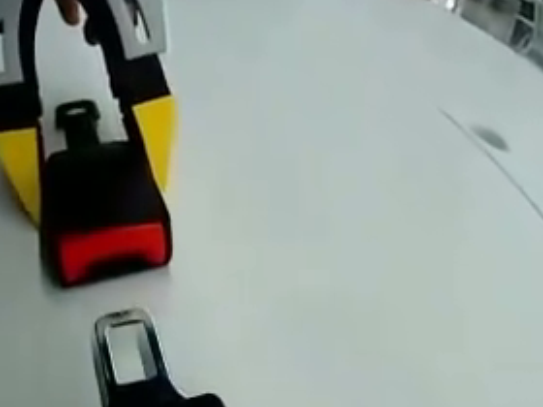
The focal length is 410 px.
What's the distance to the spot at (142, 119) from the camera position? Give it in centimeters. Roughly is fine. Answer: Roughly 19 cm.
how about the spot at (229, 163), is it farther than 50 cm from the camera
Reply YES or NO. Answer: NO
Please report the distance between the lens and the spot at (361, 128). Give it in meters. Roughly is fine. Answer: Roughly 0.31 m.
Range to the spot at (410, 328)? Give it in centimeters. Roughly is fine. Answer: 17 cm.
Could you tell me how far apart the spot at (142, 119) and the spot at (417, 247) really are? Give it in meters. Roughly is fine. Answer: 0.16 m
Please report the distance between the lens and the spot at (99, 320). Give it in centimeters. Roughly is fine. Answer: Maybe 14 cm.
